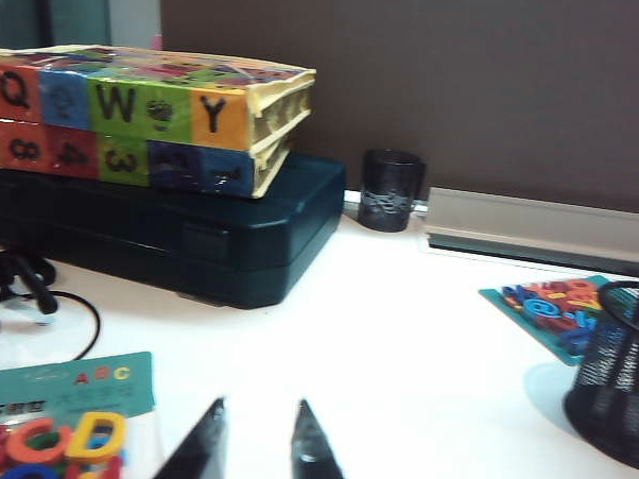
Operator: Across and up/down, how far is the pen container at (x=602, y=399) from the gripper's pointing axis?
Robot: Move 8 inches to the right and 7 inches down.
